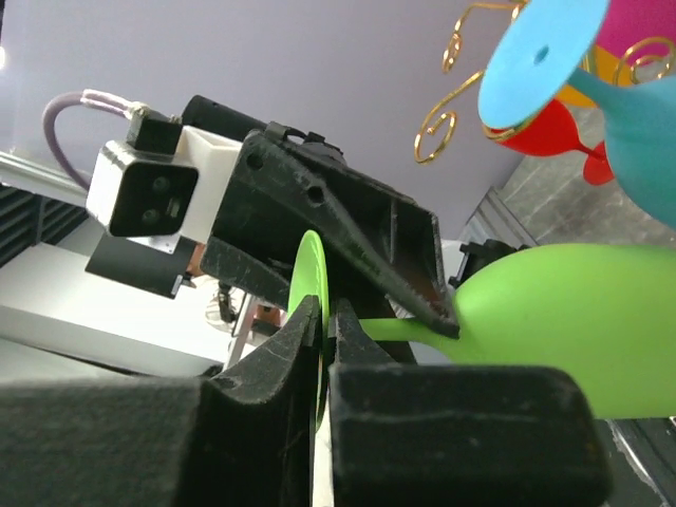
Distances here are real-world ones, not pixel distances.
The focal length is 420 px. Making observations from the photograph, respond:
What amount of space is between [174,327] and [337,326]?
11.225 feet

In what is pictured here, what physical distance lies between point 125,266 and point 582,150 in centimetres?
95.3

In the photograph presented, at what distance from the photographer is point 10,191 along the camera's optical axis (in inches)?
120.38

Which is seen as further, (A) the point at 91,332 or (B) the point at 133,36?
(A) the point at 91,332

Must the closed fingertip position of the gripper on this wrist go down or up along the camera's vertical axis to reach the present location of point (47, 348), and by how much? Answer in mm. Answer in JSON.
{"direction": "down", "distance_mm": 698}

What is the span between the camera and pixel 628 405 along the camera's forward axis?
0.147 meters

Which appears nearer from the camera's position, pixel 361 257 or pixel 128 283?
pixel 361 257

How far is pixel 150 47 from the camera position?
2.243ft

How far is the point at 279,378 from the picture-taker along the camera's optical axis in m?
0.073

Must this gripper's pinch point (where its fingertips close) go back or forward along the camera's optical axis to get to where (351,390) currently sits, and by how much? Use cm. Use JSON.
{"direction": "back", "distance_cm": 11.7}

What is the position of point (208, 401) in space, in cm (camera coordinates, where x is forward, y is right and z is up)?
(3.3, -1.1, -1.2)

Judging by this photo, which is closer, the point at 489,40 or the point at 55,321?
the point at 489,40

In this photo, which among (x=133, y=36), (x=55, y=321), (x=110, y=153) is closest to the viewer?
(x=110, y=153)

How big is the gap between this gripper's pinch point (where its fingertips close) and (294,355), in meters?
0.063

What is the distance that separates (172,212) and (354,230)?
0.336 feet

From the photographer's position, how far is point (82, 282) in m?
3.299

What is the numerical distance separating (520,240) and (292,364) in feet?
2.257

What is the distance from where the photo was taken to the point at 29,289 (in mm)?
3035

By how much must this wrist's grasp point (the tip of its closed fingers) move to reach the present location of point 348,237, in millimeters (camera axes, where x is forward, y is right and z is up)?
(26, 4, 22)

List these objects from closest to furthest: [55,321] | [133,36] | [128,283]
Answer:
[133,36]
[128,283]
[55,321]

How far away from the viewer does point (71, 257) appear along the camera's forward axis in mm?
3488

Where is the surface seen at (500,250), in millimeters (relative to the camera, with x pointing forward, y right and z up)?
(544, 202, 0)

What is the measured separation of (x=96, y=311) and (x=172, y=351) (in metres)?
0.666

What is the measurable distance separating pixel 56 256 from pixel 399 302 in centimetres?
406.9

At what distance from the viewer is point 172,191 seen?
0.687 feet

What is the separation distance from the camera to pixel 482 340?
16.0cm

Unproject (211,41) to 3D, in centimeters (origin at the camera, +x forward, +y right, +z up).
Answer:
(68.1, -22.2, 34.5)
